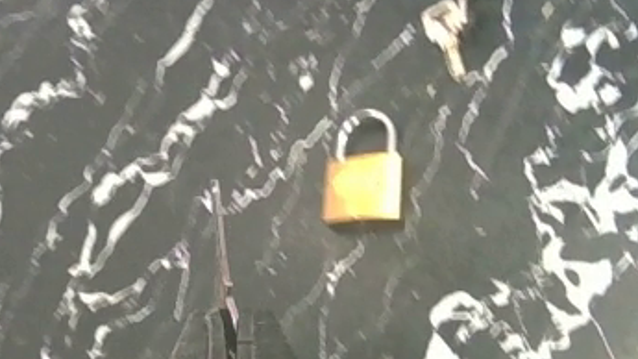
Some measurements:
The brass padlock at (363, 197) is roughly 3.5 cm across.
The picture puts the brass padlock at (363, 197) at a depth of 36.5 cm.
